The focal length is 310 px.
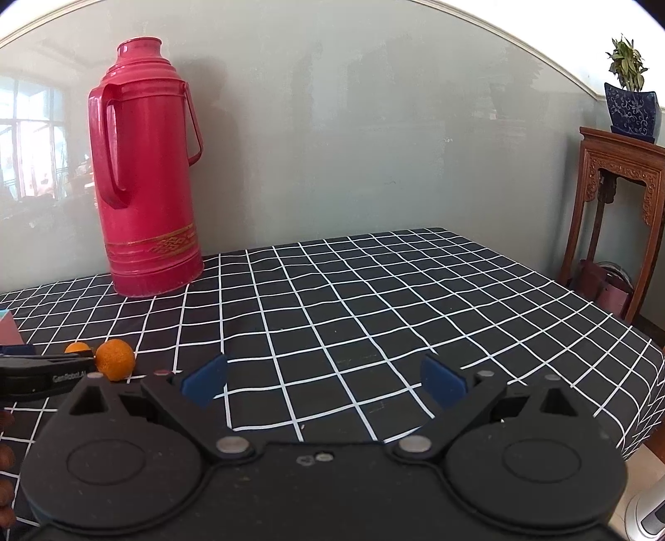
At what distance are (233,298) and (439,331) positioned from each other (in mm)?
235

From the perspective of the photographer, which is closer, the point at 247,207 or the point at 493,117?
the point at 247,207

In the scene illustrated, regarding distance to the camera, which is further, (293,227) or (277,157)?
(293,227)

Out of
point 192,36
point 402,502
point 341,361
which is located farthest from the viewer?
point 192,36

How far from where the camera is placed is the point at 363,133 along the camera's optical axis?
0.52 m

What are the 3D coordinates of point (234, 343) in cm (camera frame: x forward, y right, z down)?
(27.9, -8.5, 5.8)

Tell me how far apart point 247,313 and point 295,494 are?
0.30m

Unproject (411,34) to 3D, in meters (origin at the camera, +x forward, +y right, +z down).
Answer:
(0.463, 0.177, -0.504)

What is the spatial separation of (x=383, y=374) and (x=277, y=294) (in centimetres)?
17.7

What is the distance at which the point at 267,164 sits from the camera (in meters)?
0.49

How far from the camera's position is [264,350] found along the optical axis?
0.27 metres

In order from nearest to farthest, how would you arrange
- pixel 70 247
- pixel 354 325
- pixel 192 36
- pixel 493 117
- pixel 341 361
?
pixel 341 361
pixel 354 325
pixel 192 36
pixel 70 247
pixel 493 117

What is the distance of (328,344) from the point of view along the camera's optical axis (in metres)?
0.28

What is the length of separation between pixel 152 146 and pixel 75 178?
0.765ft

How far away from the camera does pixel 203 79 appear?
1.308ft

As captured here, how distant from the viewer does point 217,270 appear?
433 millimetres

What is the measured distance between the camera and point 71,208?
0.40 m

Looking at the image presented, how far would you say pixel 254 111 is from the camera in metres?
0.45

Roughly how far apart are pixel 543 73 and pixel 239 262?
99.3 cm

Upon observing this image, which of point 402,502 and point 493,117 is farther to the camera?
point 493,117

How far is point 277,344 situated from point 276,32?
503mm

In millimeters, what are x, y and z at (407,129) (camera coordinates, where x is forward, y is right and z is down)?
(546, 165, -303)

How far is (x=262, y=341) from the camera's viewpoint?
11.14 inches
